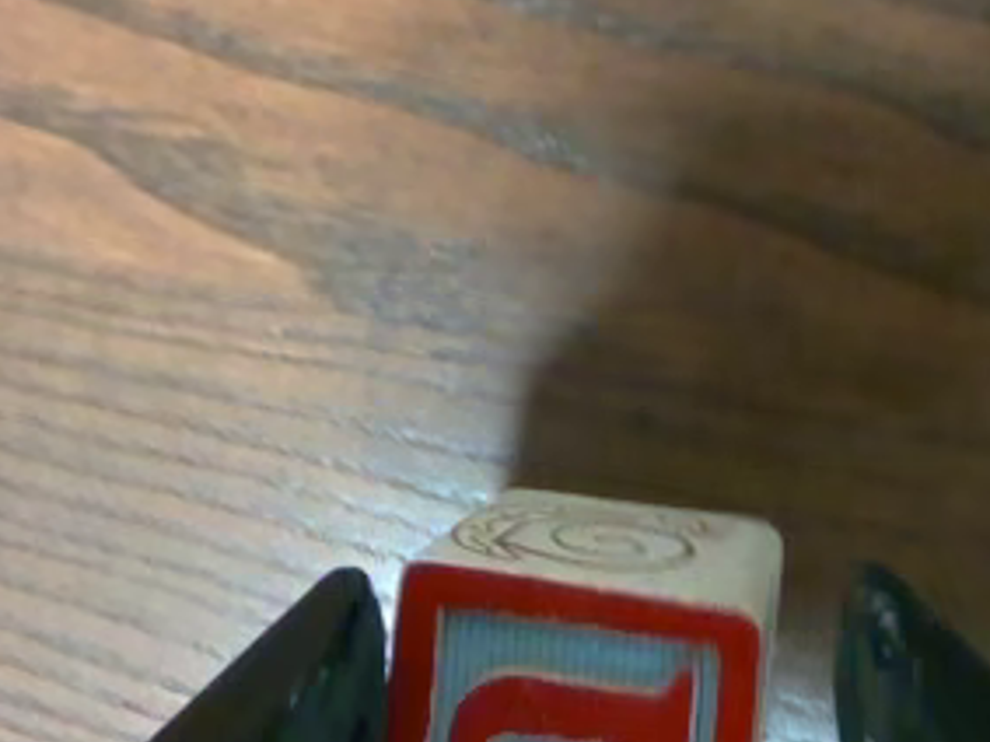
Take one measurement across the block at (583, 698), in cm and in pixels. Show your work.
True span ≈ 2.7 cm
Edge pixels: (393, 679), (759, 716)
Span in pixels = √((759 - 393)² + (716 - 679)²) = 368 px
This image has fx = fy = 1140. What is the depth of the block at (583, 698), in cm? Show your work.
Depth = focal length × true span / span in pixels = 1140 × 2.7 / 368 = 8.4 cm
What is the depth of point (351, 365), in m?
0.126
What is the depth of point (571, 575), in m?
0.085
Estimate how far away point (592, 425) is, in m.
0.120
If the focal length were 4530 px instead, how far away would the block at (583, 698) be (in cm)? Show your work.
Depth = focal length × true span / span in pixels = 4530 × 2.7 / 368 = 33.2 cm
